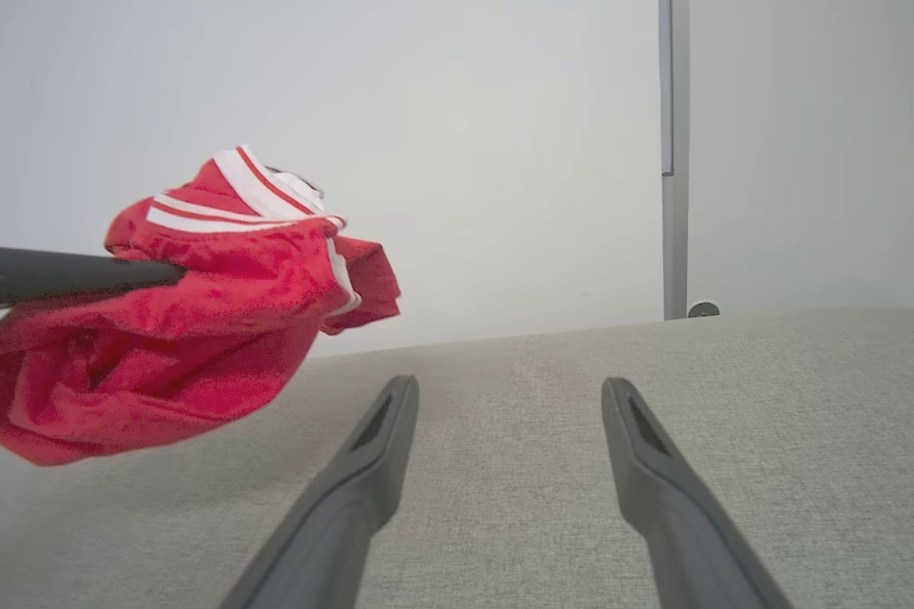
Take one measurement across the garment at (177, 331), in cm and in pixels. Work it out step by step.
Real size ≈ 11.8 cm
Opposite edges: (107, 229), (237, 419)
Apparent size = √((237 − 107)² + (419 − 229)²) = 230 px
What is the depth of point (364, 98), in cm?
53.7
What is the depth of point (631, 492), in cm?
8.5
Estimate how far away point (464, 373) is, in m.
0.381
